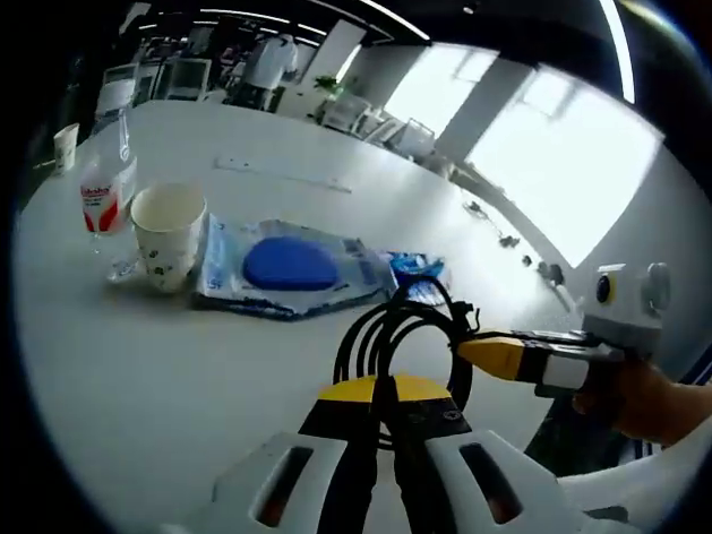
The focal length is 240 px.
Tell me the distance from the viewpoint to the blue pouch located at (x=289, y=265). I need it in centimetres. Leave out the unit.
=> 25.9
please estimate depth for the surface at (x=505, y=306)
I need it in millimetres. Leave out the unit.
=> 471
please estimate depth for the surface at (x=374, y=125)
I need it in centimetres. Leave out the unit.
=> 287.0
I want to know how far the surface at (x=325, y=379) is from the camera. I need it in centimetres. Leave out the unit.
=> 19.5
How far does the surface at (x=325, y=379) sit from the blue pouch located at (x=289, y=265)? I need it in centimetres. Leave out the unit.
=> 12.8
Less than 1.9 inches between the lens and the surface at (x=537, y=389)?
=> no
